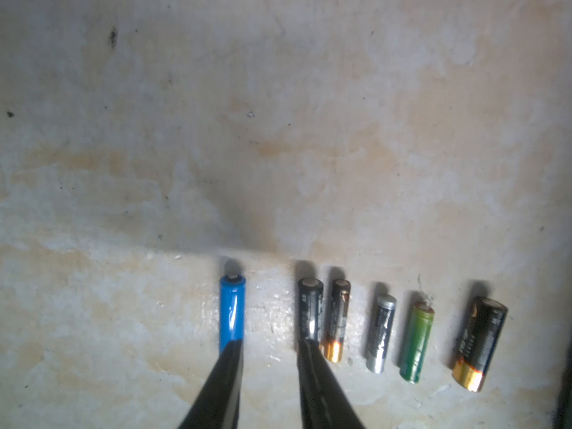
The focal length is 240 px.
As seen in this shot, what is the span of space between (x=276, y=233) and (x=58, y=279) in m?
0.12

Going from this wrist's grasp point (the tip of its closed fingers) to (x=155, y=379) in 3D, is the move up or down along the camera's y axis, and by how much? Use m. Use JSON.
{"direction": "down", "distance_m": 0.043}

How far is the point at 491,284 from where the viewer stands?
0.14 metres

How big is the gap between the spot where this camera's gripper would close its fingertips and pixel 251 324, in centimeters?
4.7

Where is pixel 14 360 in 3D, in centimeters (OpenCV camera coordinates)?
(-16.1, 8.1, 13.5)

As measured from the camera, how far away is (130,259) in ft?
0.42

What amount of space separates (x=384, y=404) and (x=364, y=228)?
0.11m

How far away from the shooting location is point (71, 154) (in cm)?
11.7

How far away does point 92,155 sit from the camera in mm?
118

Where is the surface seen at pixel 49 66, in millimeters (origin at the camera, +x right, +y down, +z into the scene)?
(-114, -67, 110)

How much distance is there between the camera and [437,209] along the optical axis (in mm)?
133

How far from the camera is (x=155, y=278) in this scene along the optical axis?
0.13m

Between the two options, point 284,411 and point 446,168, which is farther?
point 284,411

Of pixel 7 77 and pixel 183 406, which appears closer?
pixel 7 77

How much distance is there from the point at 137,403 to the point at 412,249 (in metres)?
0.18

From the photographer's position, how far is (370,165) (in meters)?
0.13

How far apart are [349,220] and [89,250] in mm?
141

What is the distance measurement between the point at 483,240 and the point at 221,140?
5.97 inches

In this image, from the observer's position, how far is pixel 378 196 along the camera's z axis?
0.13 m

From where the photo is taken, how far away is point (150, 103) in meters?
0.12

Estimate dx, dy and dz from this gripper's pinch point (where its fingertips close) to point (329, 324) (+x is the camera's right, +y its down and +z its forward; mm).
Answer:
(27, 6, 39)

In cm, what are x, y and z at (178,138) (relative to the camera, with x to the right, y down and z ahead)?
(-5.5, -3.6, 11.9)

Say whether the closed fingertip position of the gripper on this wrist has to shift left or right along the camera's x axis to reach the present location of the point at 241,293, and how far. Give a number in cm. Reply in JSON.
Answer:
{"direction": "left", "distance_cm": 2.0}

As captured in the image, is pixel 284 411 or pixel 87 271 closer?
pixel 87 271

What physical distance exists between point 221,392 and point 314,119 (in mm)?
111
